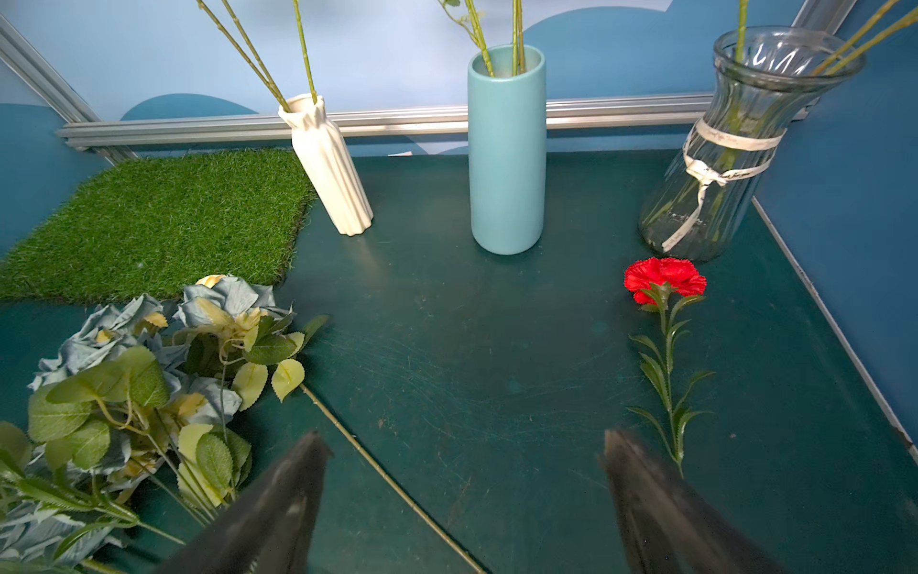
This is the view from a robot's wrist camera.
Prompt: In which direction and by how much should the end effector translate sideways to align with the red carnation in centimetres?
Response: right 22.0 centimeters

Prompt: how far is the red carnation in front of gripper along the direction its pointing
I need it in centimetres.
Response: 24.5 centimeters

